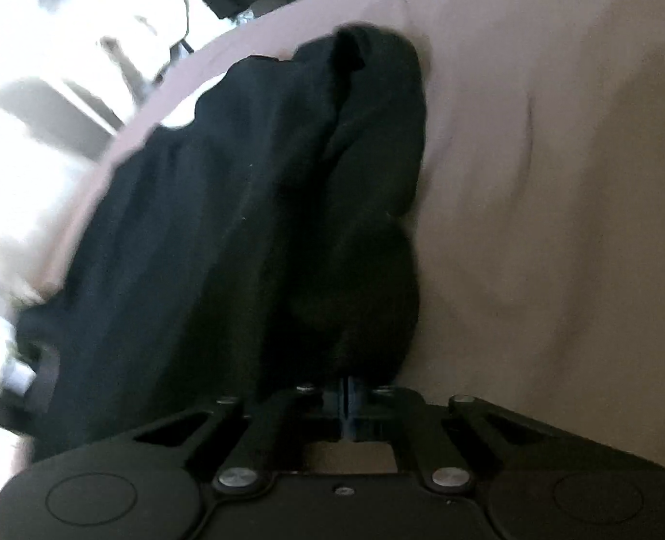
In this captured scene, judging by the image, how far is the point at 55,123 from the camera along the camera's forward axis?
827 millimetres

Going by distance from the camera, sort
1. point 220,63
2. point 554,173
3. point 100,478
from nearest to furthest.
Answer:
point 100,478, point 554,173, point 220,63

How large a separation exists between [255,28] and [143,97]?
64.9cm

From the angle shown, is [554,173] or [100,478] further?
[554,173]

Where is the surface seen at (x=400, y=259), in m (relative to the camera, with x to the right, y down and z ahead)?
(0.032, -0.005, 0.171)

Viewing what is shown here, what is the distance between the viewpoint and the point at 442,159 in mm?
195

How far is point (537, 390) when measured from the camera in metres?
0.114

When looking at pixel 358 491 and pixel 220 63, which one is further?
pixel 220 63

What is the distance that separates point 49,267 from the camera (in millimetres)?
491

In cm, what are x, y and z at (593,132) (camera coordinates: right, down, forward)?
(14.7, -8.2, 15.5)

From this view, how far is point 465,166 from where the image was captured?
0.185 meters

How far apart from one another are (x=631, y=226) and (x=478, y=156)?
9.3 cm

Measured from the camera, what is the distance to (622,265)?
0.386 ft

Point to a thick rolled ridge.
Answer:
[378, 160]

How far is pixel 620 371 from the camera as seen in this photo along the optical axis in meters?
0.100

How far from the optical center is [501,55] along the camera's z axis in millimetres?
224

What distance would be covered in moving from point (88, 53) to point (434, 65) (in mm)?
1120
